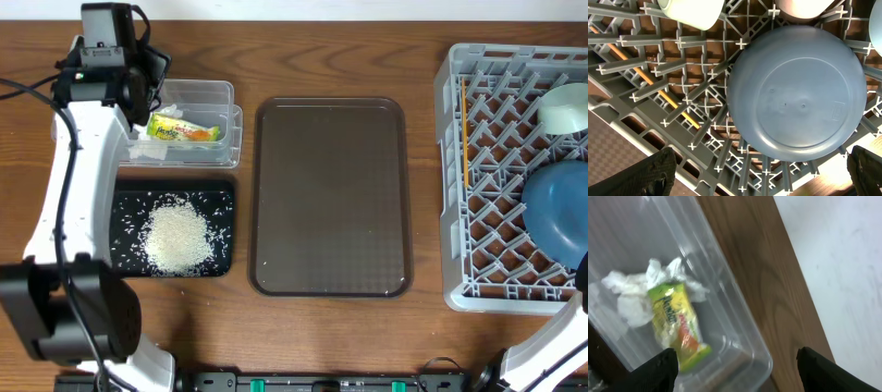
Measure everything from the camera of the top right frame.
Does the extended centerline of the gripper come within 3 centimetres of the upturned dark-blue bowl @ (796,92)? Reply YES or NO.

NO

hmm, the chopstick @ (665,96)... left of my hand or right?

left

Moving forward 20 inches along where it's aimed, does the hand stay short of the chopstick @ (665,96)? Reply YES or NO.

NO

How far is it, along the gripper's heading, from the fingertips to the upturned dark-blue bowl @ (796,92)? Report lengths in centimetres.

12.5 centimetres

